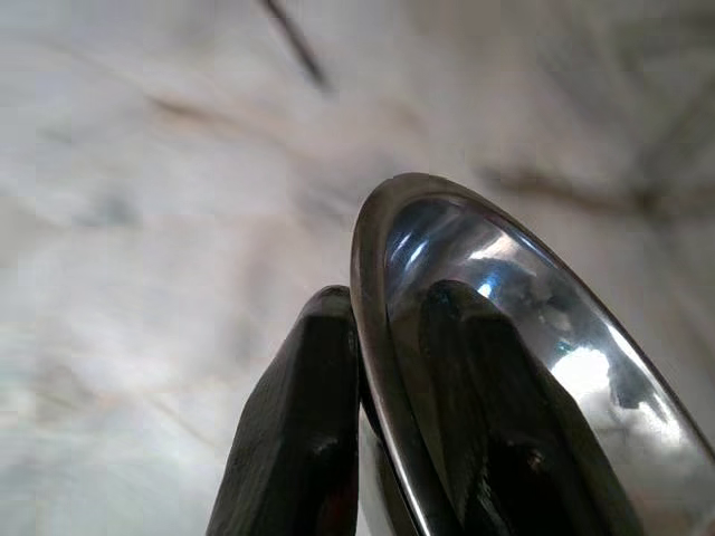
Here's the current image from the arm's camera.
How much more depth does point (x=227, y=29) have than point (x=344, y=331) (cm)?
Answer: 89
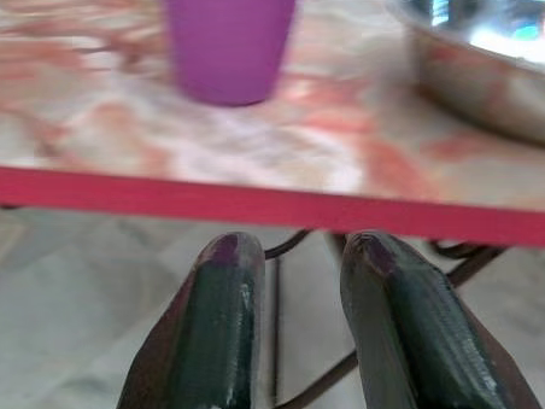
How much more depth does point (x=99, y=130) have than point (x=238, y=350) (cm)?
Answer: 15
